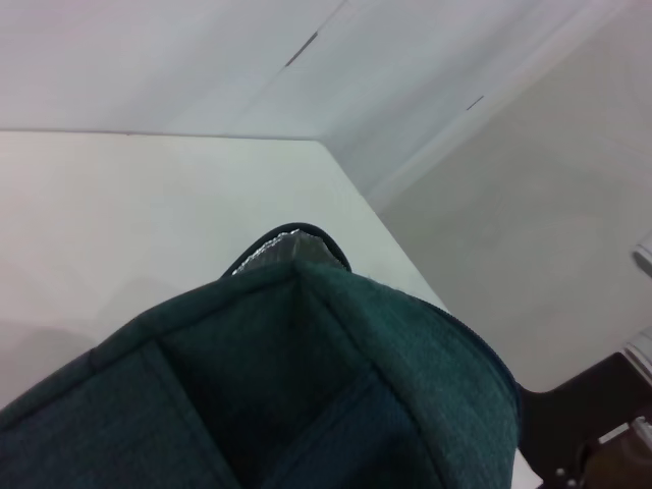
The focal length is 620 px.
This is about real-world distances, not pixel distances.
Straight-line distance, the spot at pixel (x=253, y=222) to the spot at pixel (x=79, y=313): 243mm.
From the viewpoint, the spot at pixel (x=432, y=47) is farther than the spot at pixel (x=347, y=61) by approximately 121mm.
Looking through the camera, the spot at pixel (x=79, y=313) is about 383mm away.
